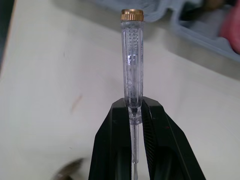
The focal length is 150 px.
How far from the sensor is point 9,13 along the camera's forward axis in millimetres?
146

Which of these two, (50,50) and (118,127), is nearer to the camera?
(118,127)

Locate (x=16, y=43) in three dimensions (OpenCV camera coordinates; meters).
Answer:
(-0.108, -0.048, 0.152)

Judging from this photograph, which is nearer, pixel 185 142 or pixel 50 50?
pixel 185 142

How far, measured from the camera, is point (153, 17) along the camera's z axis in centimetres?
13.1

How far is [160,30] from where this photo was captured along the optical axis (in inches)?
5.61

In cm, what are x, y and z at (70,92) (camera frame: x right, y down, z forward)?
(-5.4, 0.3, 16.0)

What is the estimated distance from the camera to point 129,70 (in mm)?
88

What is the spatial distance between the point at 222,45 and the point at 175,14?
53 millimetres

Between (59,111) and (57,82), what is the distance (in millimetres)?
34

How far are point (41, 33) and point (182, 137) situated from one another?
0.158m

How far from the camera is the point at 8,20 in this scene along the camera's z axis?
5.80 inches

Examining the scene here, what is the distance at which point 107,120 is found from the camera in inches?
2.93

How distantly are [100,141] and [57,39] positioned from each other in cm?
12.6

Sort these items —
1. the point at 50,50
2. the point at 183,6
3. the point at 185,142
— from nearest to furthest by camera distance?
the point at 185,142 < the point at 183,6 < the point at 50,50

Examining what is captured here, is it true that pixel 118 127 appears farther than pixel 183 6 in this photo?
No

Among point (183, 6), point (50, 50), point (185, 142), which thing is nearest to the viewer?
point (185, 142)

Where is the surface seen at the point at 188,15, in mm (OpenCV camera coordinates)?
(62, -68, 133)

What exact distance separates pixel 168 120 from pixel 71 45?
0.124 m

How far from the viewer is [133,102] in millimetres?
93

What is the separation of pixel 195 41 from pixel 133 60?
85mm

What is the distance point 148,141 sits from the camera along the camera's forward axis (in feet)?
0.231

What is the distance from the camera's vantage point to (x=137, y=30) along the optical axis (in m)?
0.080
